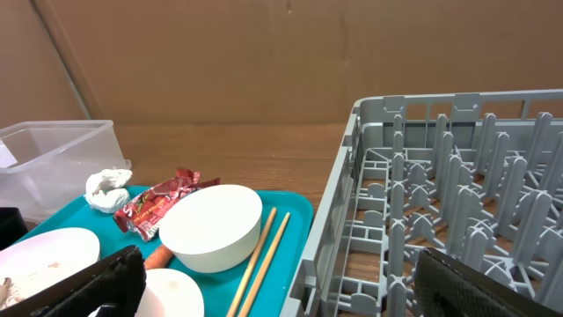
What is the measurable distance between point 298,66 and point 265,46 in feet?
0.275

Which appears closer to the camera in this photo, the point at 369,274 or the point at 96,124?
the point at 369,274

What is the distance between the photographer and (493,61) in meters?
0.482

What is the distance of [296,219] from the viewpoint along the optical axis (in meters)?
0.370

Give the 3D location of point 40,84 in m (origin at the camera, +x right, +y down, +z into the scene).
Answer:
(-0.676, -0.207, 0.799)

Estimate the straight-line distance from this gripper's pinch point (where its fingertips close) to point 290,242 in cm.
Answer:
25.2

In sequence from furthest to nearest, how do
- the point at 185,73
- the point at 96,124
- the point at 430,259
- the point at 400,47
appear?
the point at 185,73, the point at 96,124, the point at 400,47, the point at 430,259

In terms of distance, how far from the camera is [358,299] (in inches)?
9.61

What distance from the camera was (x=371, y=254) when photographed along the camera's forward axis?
30.5 centimetres

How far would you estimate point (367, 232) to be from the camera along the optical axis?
314 millimetres

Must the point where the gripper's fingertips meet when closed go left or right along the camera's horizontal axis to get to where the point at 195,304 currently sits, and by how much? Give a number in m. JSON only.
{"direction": "left", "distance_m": 0.065}

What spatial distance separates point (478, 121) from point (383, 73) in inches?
8.03

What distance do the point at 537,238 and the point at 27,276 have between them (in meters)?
0.535

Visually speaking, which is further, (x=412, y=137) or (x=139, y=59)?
(x=139, y=59)

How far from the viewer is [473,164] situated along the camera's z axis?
393 mm

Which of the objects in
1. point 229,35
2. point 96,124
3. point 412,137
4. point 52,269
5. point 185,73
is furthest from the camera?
point 185,73

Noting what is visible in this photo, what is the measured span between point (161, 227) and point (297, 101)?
0.418m

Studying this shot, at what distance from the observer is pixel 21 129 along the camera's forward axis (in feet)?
2.135

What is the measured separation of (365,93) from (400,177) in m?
0.256

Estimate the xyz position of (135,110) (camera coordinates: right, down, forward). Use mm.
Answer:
(-426, -138, 841)

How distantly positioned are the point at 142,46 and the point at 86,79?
0.878 feet

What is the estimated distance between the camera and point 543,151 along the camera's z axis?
36.1cm

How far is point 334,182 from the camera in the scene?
0.258m

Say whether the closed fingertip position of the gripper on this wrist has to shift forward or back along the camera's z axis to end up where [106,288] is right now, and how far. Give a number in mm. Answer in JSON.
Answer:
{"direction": "back", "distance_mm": 20}

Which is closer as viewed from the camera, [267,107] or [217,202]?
[217,202]

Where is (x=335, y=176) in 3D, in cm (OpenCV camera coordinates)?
(5.3, 1.8, 26.7)

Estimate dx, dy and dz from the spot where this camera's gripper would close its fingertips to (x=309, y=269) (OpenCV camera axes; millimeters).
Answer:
(20, 40, 96)
